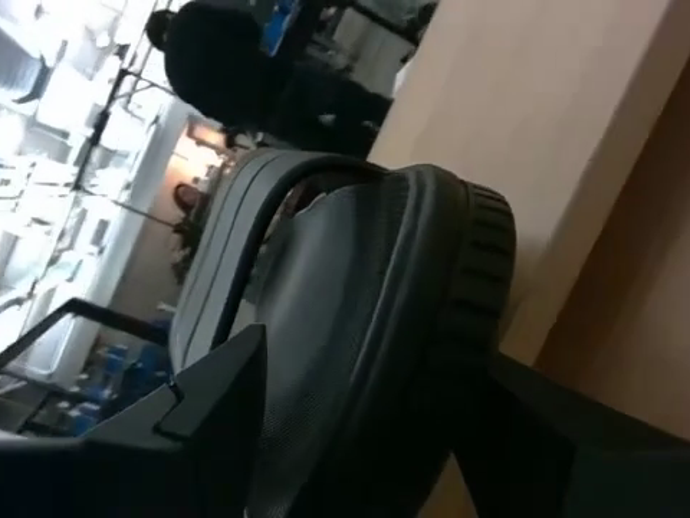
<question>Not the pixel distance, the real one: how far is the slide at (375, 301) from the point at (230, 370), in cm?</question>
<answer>2.9 cm</answer>
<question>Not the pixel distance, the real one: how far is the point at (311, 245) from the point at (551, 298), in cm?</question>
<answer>6.4 cm</answer>
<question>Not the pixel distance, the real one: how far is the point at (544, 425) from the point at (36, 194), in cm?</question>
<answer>413.6 cm</answer>
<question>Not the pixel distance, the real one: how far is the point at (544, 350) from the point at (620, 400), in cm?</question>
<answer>3.2 cm</answer>
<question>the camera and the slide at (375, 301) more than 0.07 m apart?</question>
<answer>Yes</answer>
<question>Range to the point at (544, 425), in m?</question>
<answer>0.065 m</answer>
